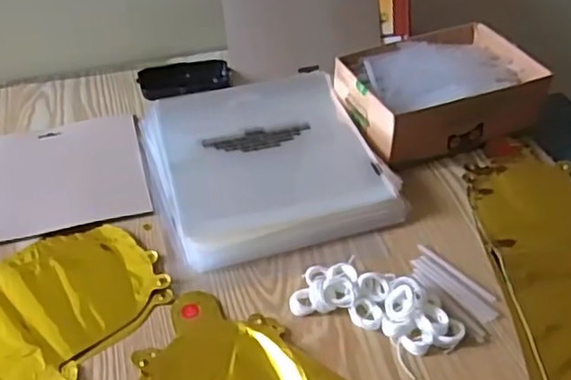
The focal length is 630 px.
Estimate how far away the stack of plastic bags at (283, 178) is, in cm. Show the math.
Opposite edges: (163, 214), (381, 160)
Real size ≈ 23.0 cm
Size in the image = √((381 - 163)² + (214 - 160)²) = 225 px
Distance = focal length · real size / size in the image = 630 · 23.0 / 225 = 64.4 cm
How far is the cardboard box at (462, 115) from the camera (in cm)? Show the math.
Opposite edges: (352, 118), (549, 69)
Real size ≈ 21.8 cm
Size in the image = √((549 - 352)² + (118 - 69)²) = 203 px
Distance = focal length · real size / size in the image = 630 · 21.8 / 203 = 67.7 cm
